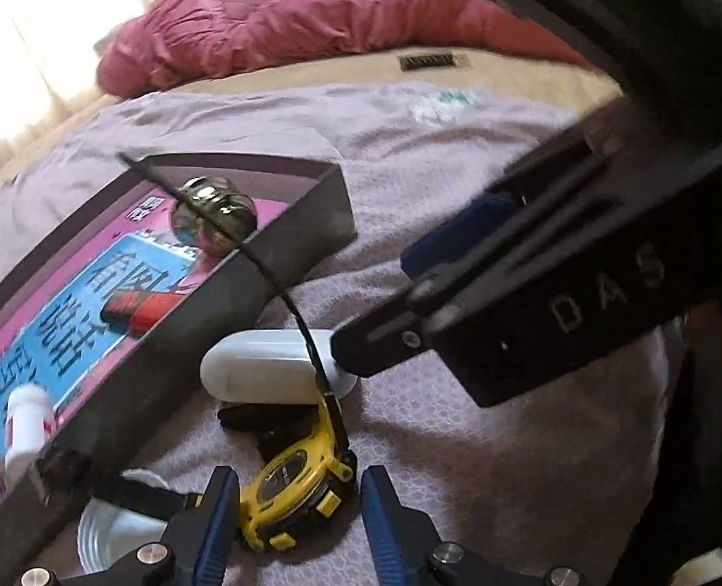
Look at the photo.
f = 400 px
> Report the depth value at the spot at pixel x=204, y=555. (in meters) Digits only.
0.066
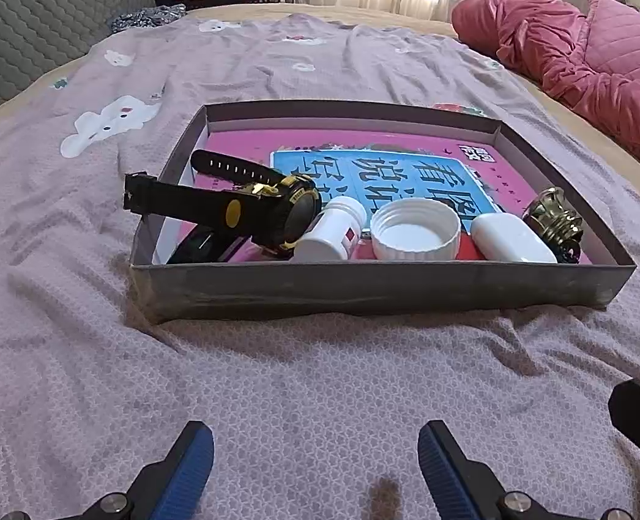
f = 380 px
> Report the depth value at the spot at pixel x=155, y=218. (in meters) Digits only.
0.200
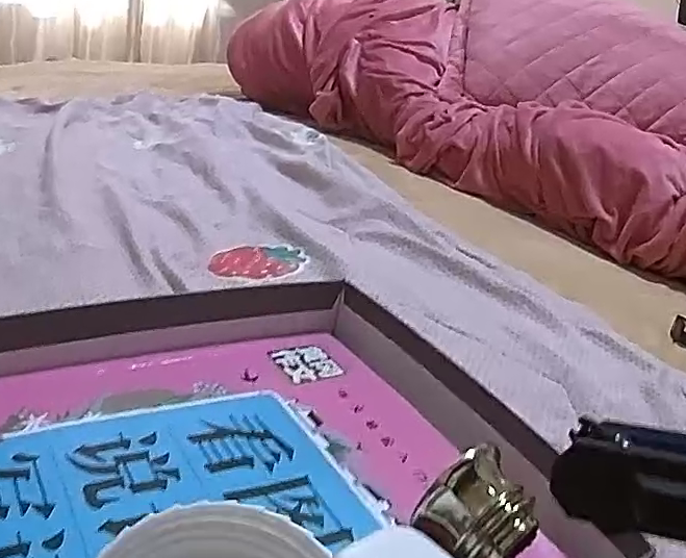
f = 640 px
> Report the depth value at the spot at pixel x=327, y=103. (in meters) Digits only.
0.969
